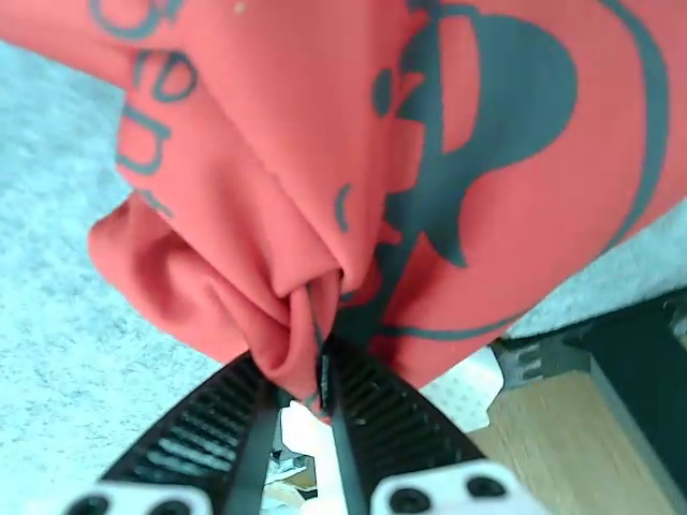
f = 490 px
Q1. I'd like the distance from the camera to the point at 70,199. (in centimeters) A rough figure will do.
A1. 14

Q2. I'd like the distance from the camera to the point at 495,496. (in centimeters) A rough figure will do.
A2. 7

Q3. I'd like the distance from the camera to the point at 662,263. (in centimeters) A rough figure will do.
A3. 21

